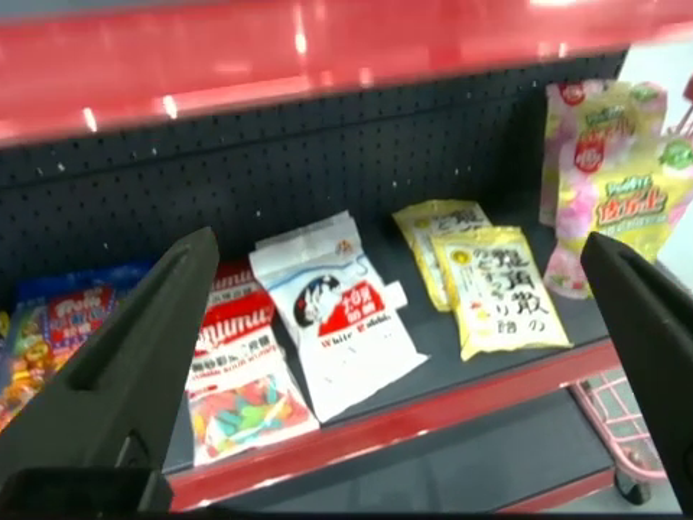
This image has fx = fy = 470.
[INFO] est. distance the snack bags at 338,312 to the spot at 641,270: 17.5 inches
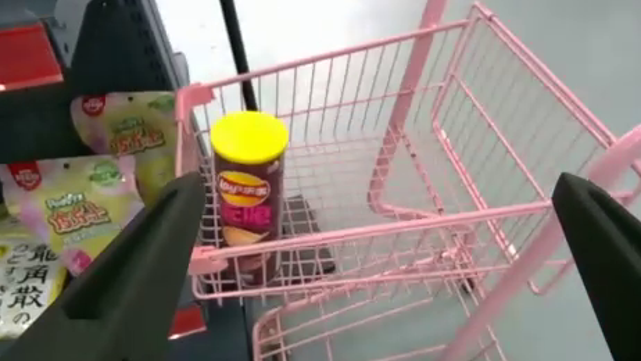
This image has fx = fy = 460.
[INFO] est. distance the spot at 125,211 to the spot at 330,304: 29.0 inches
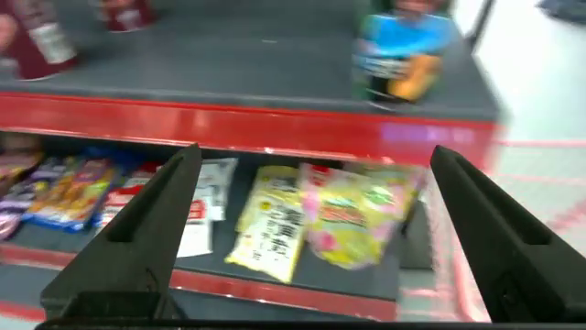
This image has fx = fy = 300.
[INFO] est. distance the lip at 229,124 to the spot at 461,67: 8.5 inches
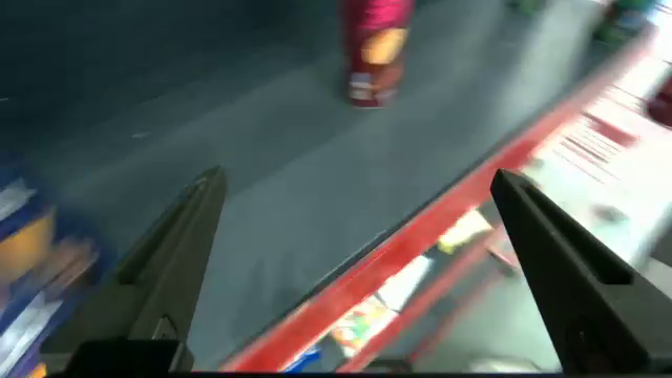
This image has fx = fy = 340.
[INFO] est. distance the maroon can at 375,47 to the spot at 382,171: 5.4 inches
